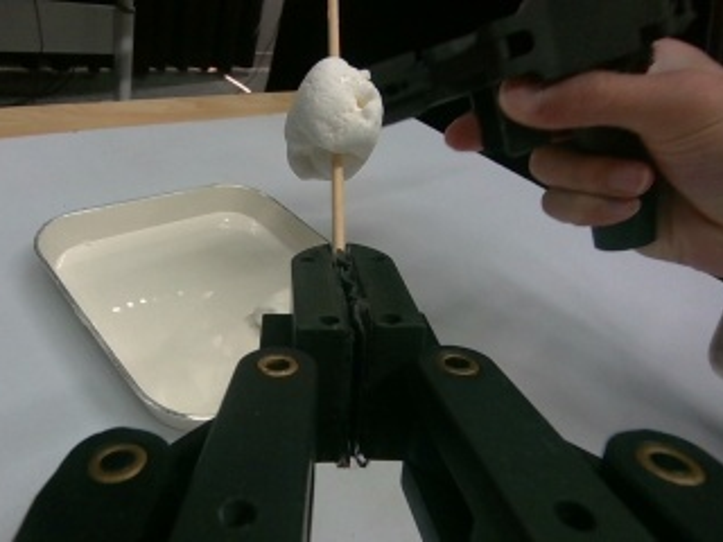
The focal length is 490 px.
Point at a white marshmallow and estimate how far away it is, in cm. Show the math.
Pixel: (333, 120)
Endpoints: (293, 106), (376, 142)
Size in the image = √((376 − 293)² + (142 − 106)²) = 90 px
Real size ≈ 1.7 cm
Depth = focal length × real size ÷ size in the image = 490 × 1.7 ÷ 90 = 9.3 cm
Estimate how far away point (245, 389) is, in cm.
6.7
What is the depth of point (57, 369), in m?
0.208
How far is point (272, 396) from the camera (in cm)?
6.6
